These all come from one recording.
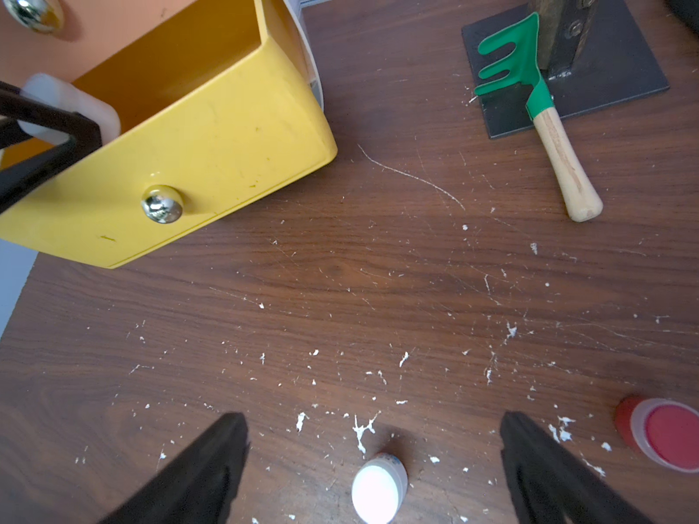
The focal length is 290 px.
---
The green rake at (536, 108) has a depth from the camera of 24.4 centimetres.
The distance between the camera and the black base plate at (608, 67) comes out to 26.3 centimetres.
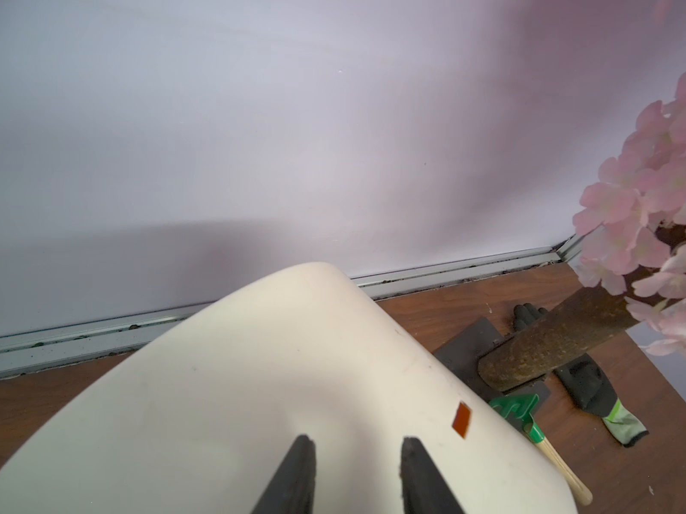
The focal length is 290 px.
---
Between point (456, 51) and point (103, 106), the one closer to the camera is point (103, 106).
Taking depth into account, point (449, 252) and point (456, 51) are 31.5 centimetres apart.
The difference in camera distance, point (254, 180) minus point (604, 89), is -5.3 centimetres.
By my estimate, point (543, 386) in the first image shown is 21.2 centimetres from the camera.
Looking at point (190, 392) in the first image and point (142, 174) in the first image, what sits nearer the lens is point (142, 174) in the first image.
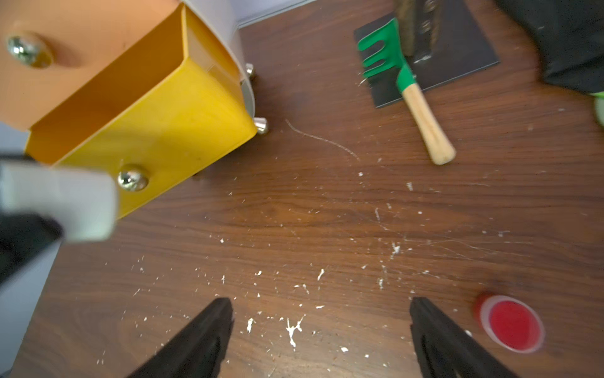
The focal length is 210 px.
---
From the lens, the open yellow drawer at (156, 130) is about 17.1 centimetres away.
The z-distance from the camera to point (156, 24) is 17.9 centimetres.
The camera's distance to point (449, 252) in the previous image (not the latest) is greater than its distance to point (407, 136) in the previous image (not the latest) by 21.7 centimetres.
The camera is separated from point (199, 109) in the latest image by 16.9 centimetres.
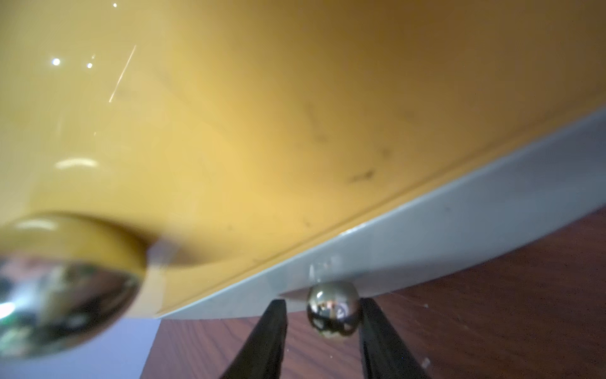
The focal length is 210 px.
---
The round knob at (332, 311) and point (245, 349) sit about 3.0 centimetres from each other.
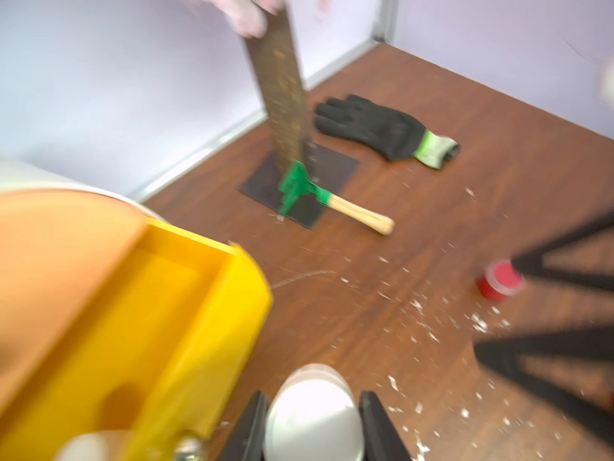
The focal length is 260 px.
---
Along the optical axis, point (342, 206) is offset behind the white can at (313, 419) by 28.4 centimetres.
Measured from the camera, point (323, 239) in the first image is 31.6 centimetres away.
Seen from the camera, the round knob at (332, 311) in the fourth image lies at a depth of 7.6 centimetres.
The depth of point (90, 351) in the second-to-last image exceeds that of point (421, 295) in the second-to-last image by 24.5 centimetres.
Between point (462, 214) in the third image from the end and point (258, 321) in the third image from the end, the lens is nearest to point (462, 214) in the third image from the end.
